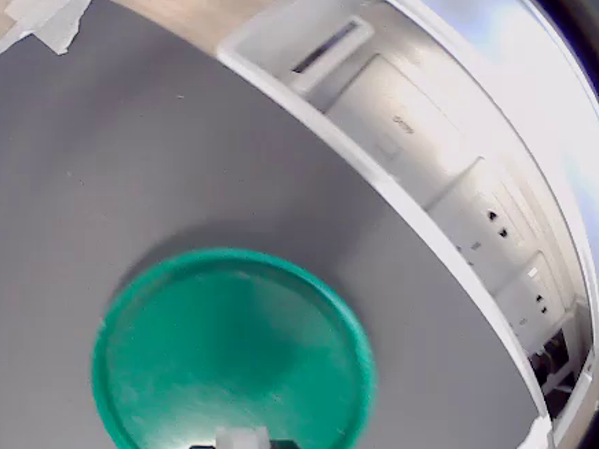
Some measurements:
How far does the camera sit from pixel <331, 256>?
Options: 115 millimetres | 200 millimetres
115 millimetres
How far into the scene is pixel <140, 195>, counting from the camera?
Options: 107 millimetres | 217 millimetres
107 millimetres
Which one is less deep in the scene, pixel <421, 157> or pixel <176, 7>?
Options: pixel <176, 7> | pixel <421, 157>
pixel <176, 7>
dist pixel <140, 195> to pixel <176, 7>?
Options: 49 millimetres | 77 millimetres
77 millimetres
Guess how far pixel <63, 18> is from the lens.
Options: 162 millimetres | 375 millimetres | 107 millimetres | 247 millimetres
107 millimetres
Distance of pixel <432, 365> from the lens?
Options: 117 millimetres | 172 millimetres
117 millimetres
